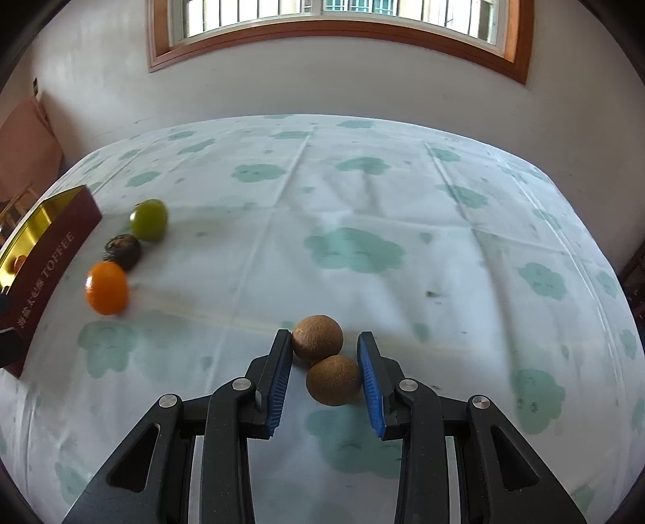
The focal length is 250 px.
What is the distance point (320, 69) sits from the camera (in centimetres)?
62.0

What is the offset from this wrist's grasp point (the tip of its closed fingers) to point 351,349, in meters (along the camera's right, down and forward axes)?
(0.013, 0.003, -0.005)

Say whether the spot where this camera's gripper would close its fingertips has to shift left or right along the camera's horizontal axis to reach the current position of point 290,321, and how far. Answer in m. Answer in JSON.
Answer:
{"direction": "left", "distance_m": 0.019}

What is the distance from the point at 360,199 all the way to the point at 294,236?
75mm

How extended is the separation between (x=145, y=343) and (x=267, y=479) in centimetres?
10.4

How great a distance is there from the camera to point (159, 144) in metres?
0.350

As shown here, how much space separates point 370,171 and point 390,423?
246mm

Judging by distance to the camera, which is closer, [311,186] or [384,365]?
[384,365]

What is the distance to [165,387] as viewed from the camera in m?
0.103

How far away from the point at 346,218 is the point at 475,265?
0.109 meters

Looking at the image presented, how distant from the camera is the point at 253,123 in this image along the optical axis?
0.379 meters

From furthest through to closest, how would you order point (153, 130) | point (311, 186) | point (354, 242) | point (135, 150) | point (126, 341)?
point (153, 130), point (135, 150), point (311, 186), point (354, 242), point (126, 341)

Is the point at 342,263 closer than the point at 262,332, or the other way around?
the point at 262,332

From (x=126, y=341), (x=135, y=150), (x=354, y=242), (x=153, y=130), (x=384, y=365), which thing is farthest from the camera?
(x=153, y=130)

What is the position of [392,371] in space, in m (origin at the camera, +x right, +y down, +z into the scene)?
(0.026, 0.037, 0.086)

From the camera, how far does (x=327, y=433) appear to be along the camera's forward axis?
9.6 centimetres

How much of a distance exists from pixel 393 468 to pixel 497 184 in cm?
34.5

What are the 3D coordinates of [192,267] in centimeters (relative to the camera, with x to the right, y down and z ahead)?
(-9.2, -0.5, 15.8)

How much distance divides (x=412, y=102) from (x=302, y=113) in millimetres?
386

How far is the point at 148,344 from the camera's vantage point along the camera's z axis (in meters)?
0.118

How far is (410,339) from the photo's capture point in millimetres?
128

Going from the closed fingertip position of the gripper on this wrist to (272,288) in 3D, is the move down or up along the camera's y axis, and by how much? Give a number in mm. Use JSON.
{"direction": "up", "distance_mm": 27}

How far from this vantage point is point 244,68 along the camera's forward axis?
637 millimetres

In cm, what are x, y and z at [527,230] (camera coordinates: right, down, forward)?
(22.3, -4.7, 20.1)

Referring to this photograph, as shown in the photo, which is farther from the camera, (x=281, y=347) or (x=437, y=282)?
(x=437, y=282)

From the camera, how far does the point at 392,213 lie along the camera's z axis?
200mm

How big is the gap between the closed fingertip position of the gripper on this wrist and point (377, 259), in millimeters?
68
